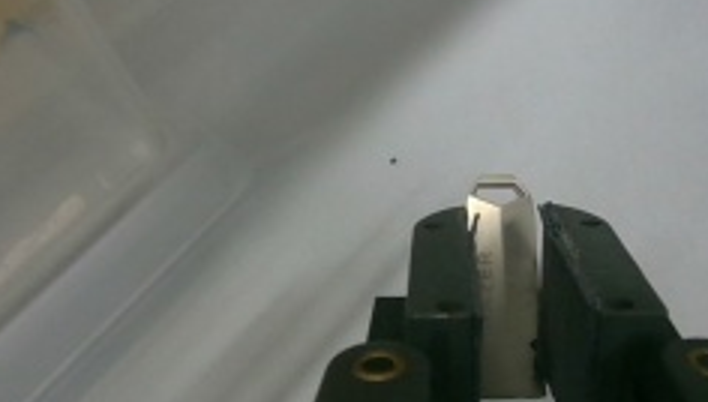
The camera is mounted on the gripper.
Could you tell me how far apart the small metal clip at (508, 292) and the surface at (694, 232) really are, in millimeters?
77 millimeters
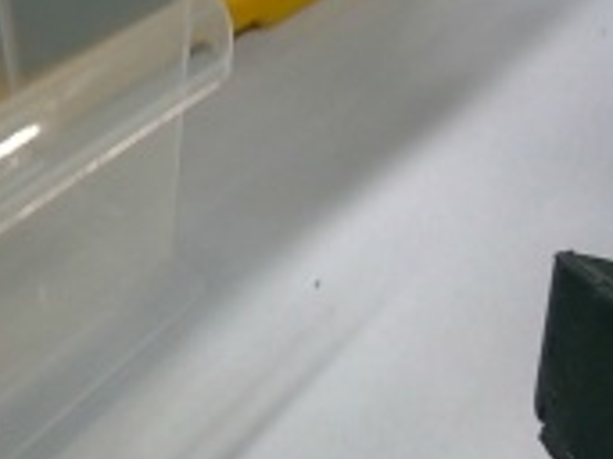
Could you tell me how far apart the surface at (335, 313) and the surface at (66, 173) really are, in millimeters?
114 millimeters
